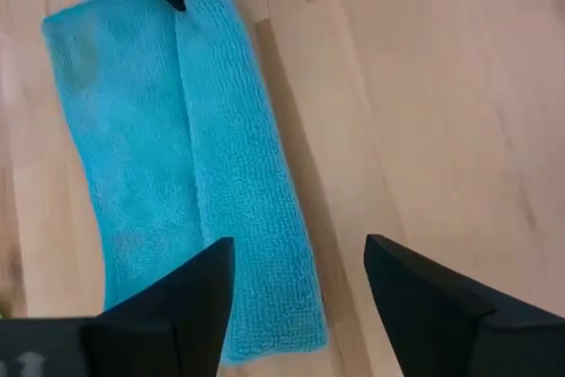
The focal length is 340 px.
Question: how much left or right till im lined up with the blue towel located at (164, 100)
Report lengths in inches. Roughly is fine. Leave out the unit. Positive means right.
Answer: -3

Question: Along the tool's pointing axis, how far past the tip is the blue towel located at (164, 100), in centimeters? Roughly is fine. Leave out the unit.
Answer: 10

